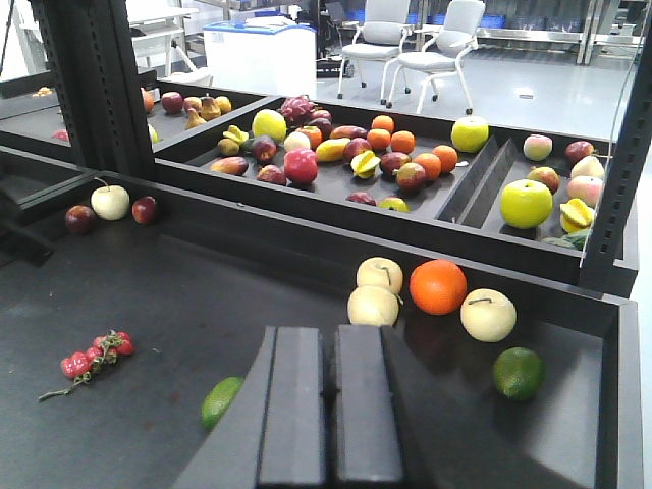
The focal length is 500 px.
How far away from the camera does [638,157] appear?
703mm

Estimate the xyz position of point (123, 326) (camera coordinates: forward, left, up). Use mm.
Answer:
(834, 334, -165)

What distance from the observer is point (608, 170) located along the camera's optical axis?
0.737 meters

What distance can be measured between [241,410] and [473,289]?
835 millimetres

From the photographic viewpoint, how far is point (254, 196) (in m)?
1.173

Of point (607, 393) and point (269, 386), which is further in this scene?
point (607, 393)

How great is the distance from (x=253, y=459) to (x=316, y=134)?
1.473 meters

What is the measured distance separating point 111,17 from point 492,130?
1077mm

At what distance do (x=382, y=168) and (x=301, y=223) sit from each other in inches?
16.69

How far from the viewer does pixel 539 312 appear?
2.764 ft

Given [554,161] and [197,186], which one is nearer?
[197,186]

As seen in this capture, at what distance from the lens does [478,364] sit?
2.484 ft

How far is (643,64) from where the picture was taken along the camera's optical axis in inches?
25.06

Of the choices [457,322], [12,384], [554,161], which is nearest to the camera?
[12,384]

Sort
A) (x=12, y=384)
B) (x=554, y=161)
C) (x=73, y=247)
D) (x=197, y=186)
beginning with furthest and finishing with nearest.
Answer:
(x=554, y=161) → (x=197, y=186) → (x=73, y=247) → (x=12, y=384)

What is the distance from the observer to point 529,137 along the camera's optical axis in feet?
4.928

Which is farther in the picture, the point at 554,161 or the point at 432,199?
the point at 554,161

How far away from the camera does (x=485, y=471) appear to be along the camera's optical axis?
0.069 metres

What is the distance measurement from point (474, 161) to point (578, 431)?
2.714 ft

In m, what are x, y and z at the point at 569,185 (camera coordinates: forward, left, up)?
(1.204, -0.579, 0.097)

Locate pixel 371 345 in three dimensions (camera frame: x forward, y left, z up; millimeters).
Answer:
(109, -10, -26)

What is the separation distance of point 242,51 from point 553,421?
9.450 feet

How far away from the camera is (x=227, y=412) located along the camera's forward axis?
0.089m
